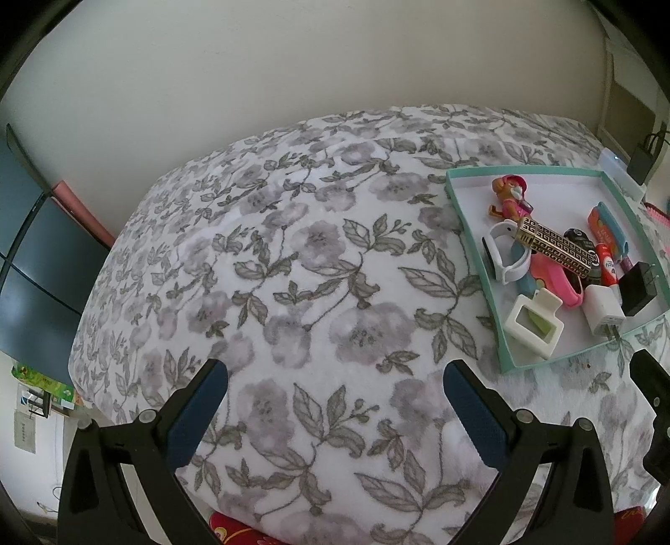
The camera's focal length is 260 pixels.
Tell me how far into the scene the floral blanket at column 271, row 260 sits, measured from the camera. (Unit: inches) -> It's 12.1 inches away.
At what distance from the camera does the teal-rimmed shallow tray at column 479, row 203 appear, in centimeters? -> It's about 25.9 centimeters away.
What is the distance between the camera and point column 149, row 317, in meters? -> I'd say 0.336 meters.
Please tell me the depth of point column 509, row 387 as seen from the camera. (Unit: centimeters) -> The depth is 16.7 centimeters.
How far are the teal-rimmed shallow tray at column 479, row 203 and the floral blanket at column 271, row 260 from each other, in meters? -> 0.262 meters
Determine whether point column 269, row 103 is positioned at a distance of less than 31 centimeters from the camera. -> No
